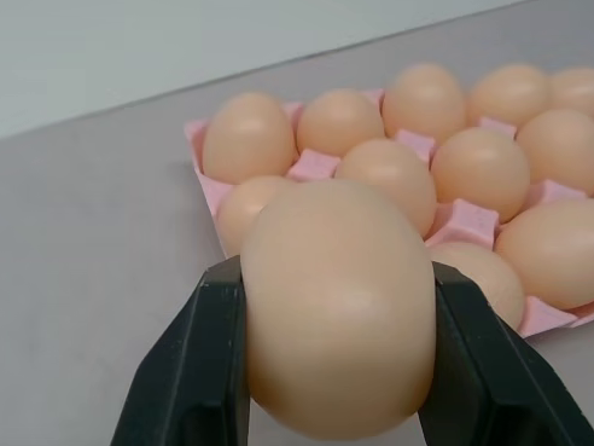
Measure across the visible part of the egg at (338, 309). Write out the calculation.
Physical span ≈ 3.1 cm
Edge pixels: (248, 316), (435, 303)
Span in pixels = √((435 - 248)² + (316 - 303)²) = 187 px
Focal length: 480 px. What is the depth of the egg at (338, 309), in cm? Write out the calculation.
Distance from the camera = focal length · physical span / span in pixels = 480 · 3.1 / 187 = 8.0 cm
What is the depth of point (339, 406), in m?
0.075
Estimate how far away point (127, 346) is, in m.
0.166
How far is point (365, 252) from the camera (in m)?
0.079
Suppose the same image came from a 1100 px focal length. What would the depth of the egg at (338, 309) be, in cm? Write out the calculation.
Distance from the camera = focal length · physical span / span in pixels = 1100 · 3.1 / 187 = 18.2 cm
